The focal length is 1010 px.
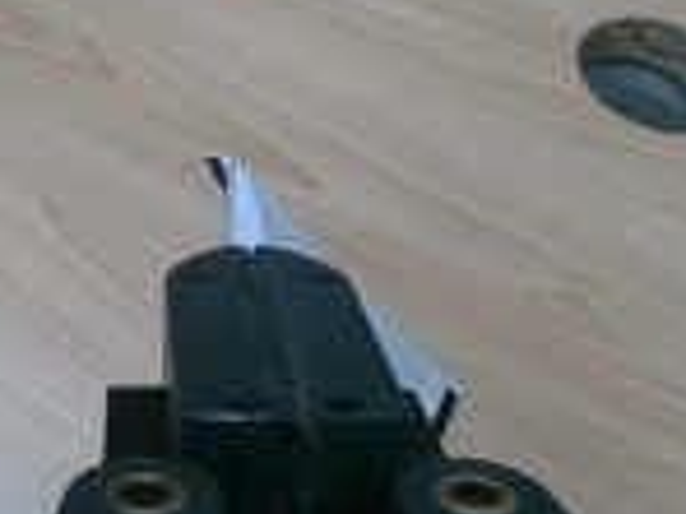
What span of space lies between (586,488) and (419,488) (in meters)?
0.182

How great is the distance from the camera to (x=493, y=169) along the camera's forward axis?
299mm

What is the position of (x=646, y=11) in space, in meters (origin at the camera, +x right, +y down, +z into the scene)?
(0.096, -0.080, 0.349)

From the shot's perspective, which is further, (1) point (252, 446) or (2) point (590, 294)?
(2) point (590, 294)

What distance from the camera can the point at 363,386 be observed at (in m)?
0.089

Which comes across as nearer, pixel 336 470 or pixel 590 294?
pixel 336 470

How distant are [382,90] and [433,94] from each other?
15 millimetres

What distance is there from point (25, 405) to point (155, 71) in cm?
11.5

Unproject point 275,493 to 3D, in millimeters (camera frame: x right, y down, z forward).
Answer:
(-6, 19, 82)

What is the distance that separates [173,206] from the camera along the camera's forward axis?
0.271 metres

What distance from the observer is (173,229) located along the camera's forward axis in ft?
0.875

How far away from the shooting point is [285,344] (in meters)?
0.096

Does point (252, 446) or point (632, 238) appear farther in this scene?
point (632, 238)

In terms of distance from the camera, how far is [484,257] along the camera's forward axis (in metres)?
0.280

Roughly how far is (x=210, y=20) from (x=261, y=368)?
0.240m

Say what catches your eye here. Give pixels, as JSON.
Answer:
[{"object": "white sachet", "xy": [261, 206]}]

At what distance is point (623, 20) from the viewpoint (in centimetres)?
34.7

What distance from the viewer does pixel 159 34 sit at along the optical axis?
0.306 m
